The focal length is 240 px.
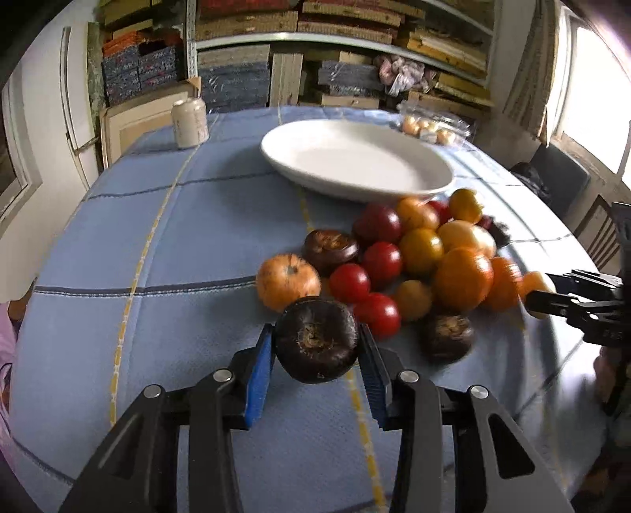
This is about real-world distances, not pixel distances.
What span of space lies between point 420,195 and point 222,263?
0.187 meters

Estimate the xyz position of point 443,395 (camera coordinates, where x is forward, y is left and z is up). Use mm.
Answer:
(69, -45, -45)

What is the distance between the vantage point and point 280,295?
0.140m

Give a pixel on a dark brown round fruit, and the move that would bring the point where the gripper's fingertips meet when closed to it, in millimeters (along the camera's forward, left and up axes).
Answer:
(316,339), offset (-22, 0, 2)

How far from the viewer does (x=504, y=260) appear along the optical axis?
5.97 inches

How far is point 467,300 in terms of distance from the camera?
0.450 ft

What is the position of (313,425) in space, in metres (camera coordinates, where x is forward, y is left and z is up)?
(0.111, 0.002, -0.084)

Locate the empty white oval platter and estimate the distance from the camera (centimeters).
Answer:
(357,157), 32.1 centimeters

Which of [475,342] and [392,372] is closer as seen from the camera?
[392,372]

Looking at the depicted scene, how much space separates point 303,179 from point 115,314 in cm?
20.4

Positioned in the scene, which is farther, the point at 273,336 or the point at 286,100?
the point at 286,100

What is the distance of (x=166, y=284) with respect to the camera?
163 millimetres

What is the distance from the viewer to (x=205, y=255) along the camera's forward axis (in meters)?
0.185

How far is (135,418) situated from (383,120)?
2.248 feet

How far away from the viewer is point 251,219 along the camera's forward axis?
219mm

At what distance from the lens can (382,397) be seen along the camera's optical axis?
0.233ft

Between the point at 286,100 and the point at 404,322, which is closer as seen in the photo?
the point at 404,322

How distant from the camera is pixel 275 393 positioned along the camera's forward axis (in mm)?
122

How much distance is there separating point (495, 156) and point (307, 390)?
6.145 feet
